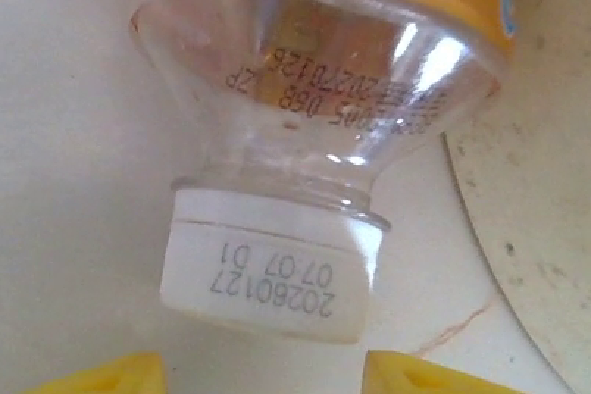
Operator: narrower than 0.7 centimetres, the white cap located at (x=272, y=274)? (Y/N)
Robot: N.
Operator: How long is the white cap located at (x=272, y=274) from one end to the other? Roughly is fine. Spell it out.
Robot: Three centimetres.
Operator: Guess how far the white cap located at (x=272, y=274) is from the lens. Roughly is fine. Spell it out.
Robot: Seven centimetres.
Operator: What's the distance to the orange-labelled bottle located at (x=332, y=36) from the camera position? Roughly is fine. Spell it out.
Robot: Seven centimetres.
